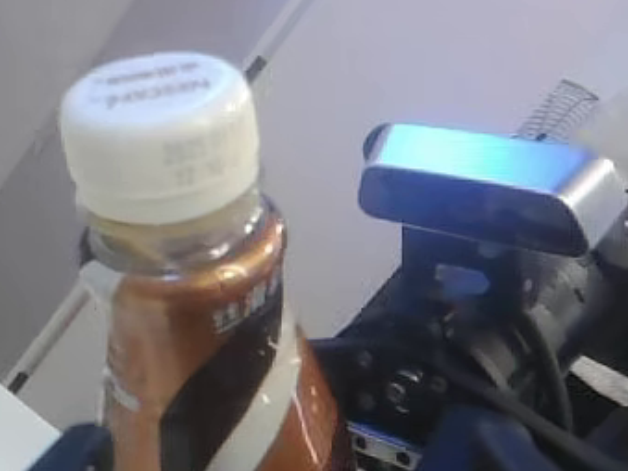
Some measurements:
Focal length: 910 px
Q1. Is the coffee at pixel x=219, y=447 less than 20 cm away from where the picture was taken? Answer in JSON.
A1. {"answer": true}

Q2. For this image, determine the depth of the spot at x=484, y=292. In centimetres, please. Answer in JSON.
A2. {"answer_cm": 28.6}

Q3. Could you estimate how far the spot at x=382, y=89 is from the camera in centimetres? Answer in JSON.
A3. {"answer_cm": 145.1}

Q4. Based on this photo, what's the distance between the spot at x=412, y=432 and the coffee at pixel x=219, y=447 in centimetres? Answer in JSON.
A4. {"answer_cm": 12.1}

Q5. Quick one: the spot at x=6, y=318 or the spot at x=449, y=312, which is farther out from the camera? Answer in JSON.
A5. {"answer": "spot at x=6, y=318"}

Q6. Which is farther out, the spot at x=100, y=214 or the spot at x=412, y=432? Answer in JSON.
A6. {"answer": "spot at x=412, y=432"}

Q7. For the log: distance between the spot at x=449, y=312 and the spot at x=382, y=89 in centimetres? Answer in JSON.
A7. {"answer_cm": 120.2}

